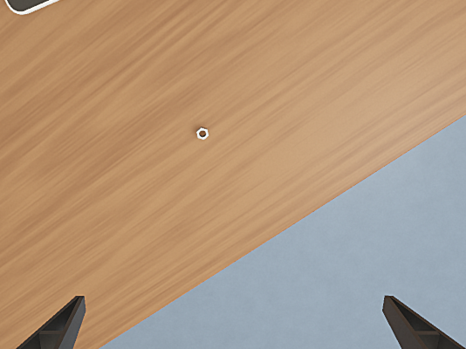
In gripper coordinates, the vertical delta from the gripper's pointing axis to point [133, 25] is 89 mm up.
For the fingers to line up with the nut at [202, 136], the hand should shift 12 mm left.
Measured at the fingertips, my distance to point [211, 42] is 238 mm.
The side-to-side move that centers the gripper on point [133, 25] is 70 mm left.
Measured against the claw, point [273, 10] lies right.
